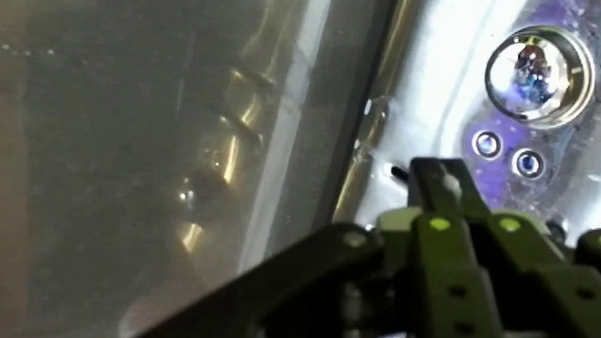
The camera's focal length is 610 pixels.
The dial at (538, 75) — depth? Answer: Relative to the camera, the dial at (538, 75) sits at a depth of 22.5 centimetres.
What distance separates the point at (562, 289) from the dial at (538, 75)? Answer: distance from the point at (562, 289) to the dial at (538, 75) is roughly 14.7 centimetres
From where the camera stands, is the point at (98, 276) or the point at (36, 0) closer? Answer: In the comparison between the point at (98, 276) and the point at (36, 0), the closer to the camera is the point at (36, 0).
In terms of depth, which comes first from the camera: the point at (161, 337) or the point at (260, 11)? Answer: Between the point at (161, 337) and the point at (260, 11), the one more in the foreground is the point at (161, 337).
